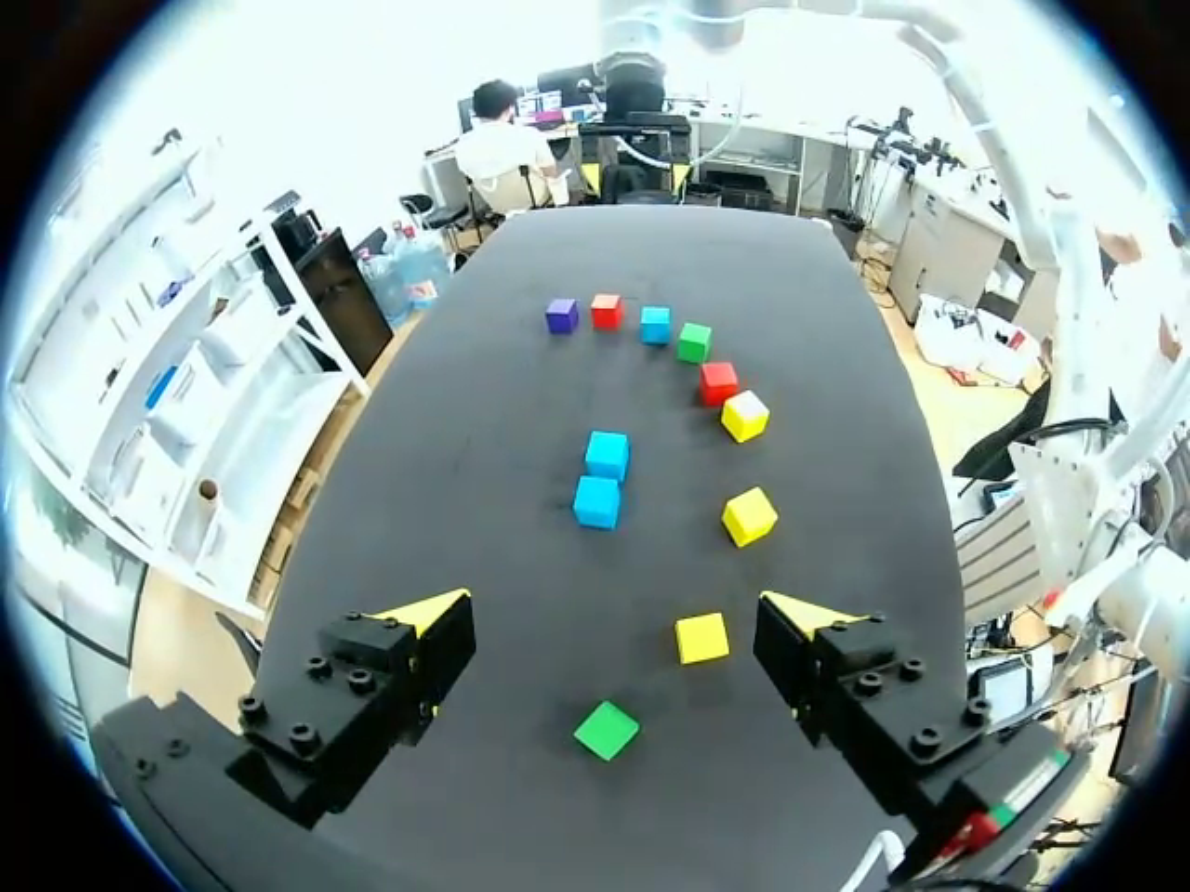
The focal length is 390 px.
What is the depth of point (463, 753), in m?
0.219
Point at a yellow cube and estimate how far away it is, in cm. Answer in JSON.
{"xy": [700, 632], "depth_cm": 23.9}
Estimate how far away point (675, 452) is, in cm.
35.4
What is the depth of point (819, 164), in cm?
193.5
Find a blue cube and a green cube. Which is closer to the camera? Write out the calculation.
Blue cube: pixel (597, 497), depth ≈ 30.6 cm
Green cube: pixel (608, 729), depth ≈ 20.8 cm
Comparison: 20.8 < 30.6
Answer: green cube
